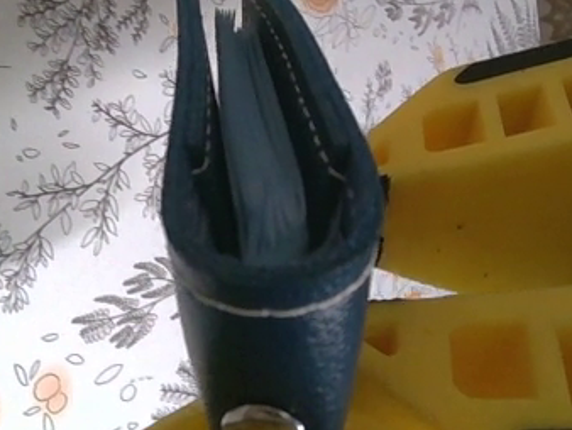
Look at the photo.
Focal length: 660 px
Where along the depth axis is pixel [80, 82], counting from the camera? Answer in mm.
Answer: 204 mm
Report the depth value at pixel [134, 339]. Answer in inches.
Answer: 8.8 in
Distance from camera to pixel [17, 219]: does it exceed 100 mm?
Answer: yep
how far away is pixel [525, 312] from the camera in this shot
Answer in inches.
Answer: 3.3 in
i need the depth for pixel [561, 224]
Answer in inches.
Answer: 4.5 in
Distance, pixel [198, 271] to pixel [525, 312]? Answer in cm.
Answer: 5.2 cm
